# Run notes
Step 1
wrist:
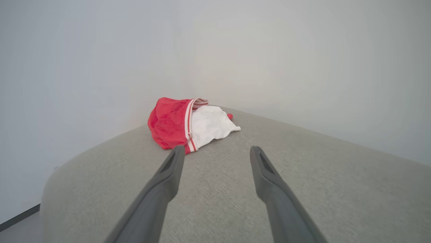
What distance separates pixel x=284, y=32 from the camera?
47.6 centimeters
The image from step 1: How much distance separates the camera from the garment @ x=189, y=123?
37.7 centimeters
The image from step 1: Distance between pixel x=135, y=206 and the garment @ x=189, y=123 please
31.8 centimeters
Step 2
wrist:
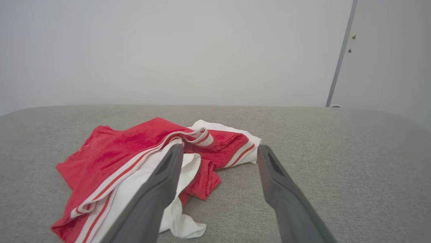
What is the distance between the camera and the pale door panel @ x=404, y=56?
53.6 centimeters
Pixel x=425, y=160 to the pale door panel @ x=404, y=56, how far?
45.4 centimeters
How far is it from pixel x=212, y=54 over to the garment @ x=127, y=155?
42.8 centimeters
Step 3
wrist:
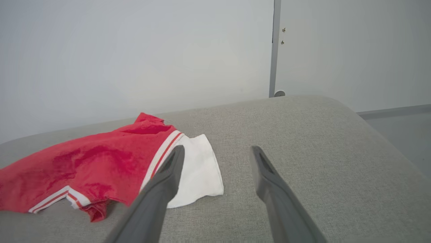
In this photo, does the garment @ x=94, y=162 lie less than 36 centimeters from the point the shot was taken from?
yes
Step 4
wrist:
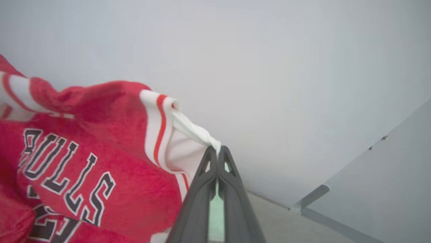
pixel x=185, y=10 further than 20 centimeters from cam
yes
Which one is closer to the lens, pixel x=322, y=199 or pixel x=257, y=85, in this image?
pixel x=257, y=85
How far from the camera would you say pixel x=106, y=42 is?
36.2 centimeters
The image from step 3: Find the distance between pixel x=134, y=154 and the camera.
26.4 centimeters
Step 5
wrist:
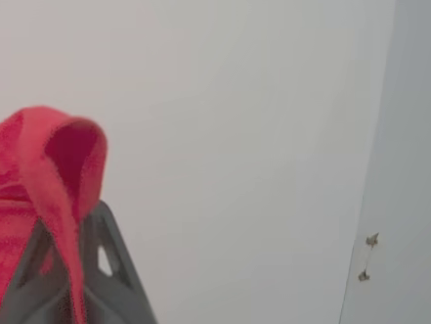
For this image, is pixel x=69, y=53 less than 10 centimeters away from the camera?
no
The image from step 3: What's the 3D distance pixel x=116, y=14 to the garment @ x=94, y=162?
43.0 centimeters
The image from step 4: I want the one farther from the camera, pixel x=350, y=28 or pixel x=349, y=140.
pixel x=349, y=140
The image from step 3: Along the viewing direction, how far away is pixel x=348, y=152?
27.0 centimeters
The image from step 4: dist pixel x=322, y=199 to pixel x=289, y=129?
24.6 centimeters
